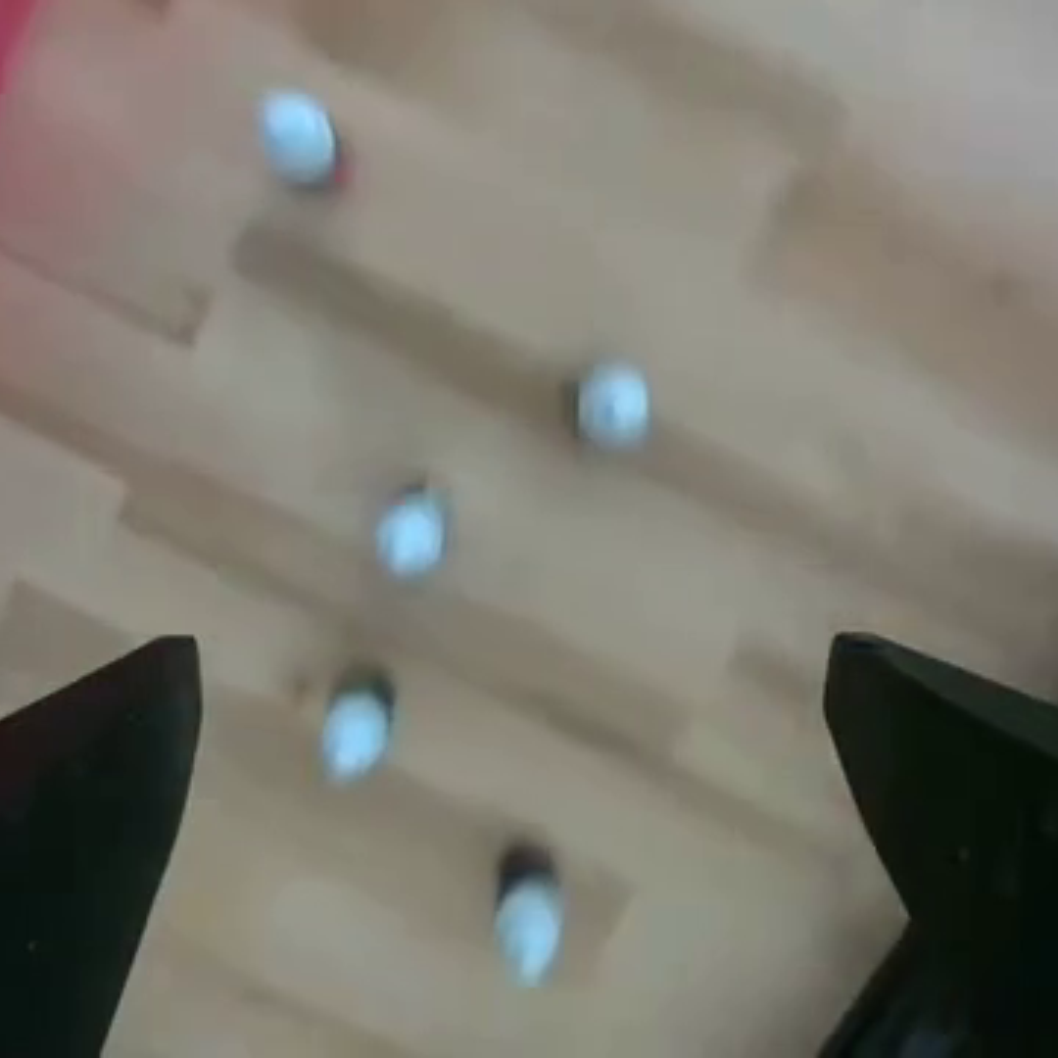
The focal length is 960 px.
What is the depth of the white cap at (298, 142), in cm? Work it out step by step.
Physical size ≈ 2.2 cm
Endpoints: (298, 92), (298, 183)
Size in the image = 183 − 92 = 91 px
Distance = focal length × physical size / size in the image = 960 × 2.2 / 91 = 23.2 cm
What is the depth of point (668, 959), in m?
0.31
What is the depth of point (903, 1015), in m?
0.30
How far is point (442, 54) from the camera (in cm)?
25.8
